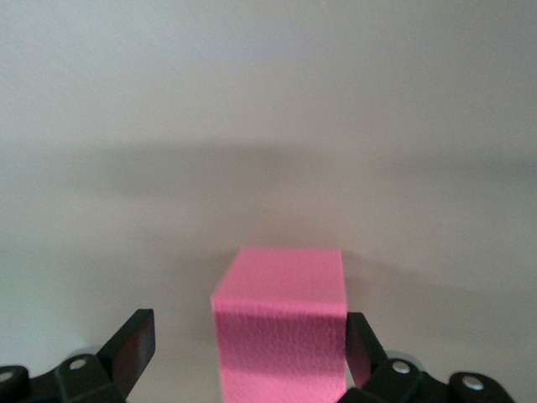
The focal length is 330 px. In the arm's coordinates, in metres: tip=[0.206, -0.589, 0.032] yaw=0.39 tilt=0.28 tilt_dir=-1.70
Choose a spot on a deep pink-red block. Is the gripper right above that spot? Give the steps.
Deep pink-red block: pixel (281, 323)
Spot straight below the gripper: (250, 328)
Error right in the image ~ 0.018 m
Error up in the image ~ 0.017 m
Image right, in the arm's axes = (cos(yaw), sin(yaw)) = (cos(0.39), sin(0.39)) = (0.925, 0.380)
Image up, in the arm's axes = (-sin(yaw), cos(yaw)) = (-0.380, 0.925)
Move = error right * image right + error up * image up = 0.018 * (0.925, 0.380) + 0.017 * (-0.380, 0.925) = (0.010, 0.023) m
New position = tip + move = (0.206, -0.589) + (0.010, 0.023) = (0.216, -0.566) m
Distance to move = sqrt(0.010**2 + 0.023**2) = 0.025 m
Lined up (within 0.02 m)? 0.025 >= 0.02, so no
